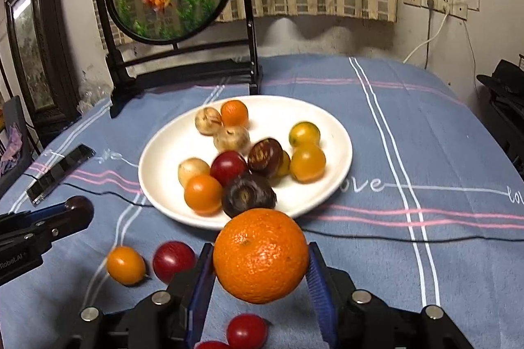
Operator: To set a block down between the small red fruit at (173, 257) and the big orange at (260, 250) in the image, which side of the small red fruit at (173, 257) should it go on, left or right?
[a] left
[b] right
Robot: [b] right
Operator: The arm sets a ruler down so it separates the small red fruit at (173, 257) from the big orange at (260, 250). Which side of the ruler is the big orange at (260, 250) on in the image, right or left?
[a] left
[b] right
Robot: [b] right
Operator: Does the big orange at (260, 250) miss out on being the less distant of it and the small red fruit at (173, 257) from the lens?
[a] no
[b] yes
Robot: [a] no
